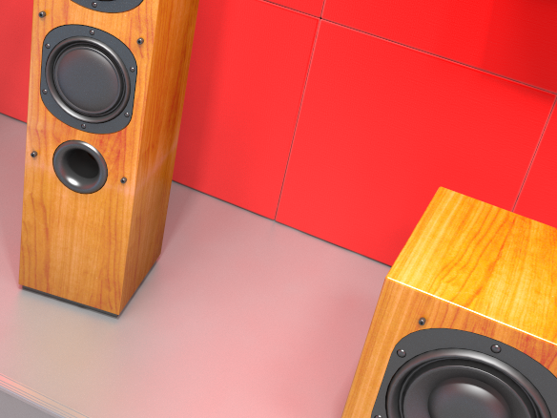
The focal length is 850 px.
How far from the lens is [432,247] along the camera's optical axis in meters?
1.32

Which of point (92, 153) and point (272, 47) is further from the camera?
point (272, 47)

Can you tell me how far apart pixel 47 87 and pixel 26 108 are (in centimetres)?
81

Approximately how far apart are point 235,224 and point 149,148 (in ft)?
1.75

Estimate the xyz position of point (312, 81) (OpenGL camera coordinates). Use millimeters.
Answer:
(73, 274, -1817)

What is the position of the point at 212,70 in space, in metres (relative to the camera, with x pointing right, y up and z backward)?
(-0.15, 0.31, -1.90)

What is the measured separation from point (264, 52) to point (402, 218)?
473mm

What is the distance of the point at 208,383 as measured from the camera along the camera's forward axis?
1.48 meters

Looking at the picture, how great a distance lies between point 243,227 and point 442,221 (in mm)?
655

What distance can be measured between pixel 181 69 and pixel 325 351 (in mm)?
596

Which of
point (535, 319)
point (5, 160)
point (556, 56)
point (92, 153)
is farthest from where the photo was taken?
point (5, 160)

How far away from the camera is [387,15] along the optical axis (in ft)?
5.56

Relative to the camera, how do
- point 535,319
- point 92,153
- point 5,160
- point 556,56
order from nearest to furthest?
point 535,319 → point 92,153 → point 556,56 → point 5,160

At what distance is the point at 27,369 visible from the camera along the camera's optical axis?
1426mm

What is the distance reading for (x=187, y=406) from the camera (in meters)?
1.43

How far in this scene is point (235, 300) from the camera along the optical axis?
1.71 metres

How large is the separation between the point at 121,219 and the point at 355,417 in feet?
1.71

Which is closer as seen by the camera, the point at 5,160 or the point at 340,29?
the point at 340,29

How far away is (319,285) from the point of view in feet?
5.93

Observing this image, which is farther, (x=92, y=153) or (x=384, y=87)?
(x=384, y=87)

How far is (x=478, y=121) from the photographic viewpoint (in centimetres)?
171

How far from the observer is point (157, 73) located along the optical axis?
138 centimetres

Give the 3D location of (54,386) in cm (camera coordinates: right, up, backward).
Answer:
(-37, -30, -140)
